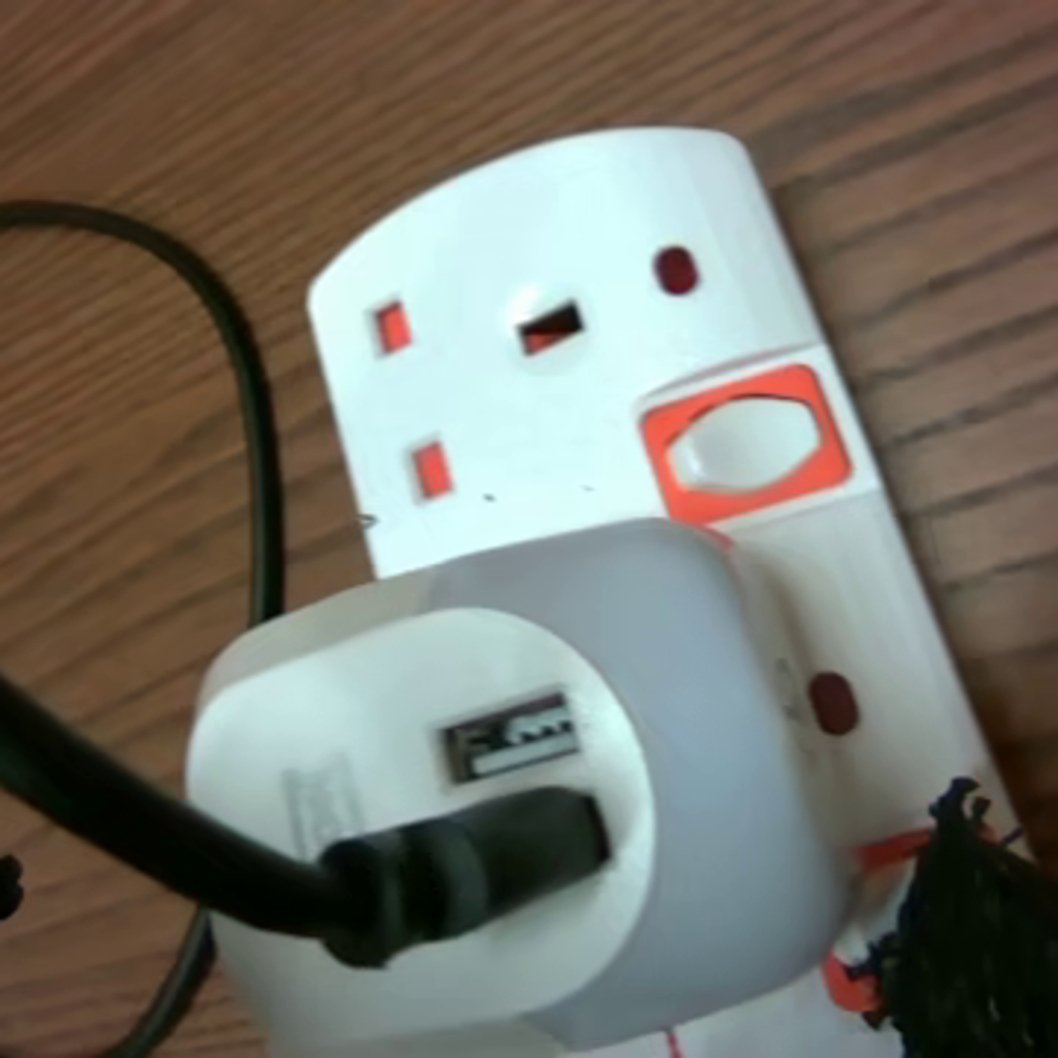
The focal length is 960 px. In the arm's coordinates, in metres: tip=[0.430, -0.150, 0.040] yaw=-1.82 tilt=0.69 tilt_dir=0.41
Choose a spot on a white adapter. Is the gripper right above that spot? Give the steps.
White adapter: pixel (571, 662)
Spot straight below the gripper: (612, 790)
Error right in the image ≈ 0.015 m (as if seen from straight overhead; perspective puts the point's pixel left of the landing spot)
Error up in the image ≈ 0.021 m
Image right, in the arm's axes = (cos(yaw), sin(yaw)) = (cos(-1.82), sin(-1.82)) = (-0.247, -0.969)
Image up, in the arm's axes = (-sin(yaw), cos(yaw)) = (0.969, -0.247)
Move = error right × image right + error up × image up = 0.015 × (-0.247, -0.969) + 0.021 × (0.969, -0.247) = (0.017, -0.020) m
Goal = tip + move = (0.430, -0.150) + (0.017, -0.020) = (0.447, -0.170) m
Length of the move = √(0.017² + (-0.020)²) = 0.026 m
Lined up (within 0.02 m)? 0.026 ≥ 0.02, so no
